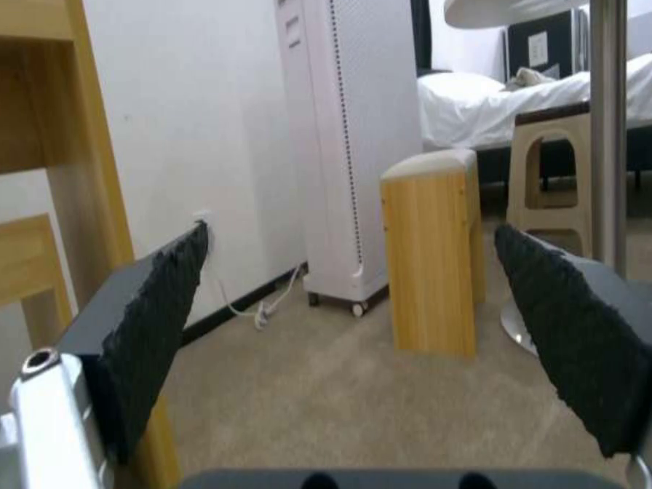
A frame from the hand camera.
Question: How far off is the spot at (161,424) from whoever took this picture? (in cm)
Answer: It's 68.7 cm away.

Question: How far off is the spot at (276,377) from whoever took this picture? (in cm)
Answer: It's 109.0 cm away.

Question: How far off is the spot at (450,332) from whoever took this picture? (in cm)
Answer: It's 100.4 cm away.

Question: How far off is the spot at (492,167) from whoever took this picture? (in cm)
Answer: It's 213.7 cm away.

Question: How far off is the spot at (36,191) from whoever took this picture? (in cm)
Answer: It's 107.1 cm away.

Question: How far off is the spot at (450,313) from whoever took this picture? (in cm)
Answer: It's 99.6 cm away.

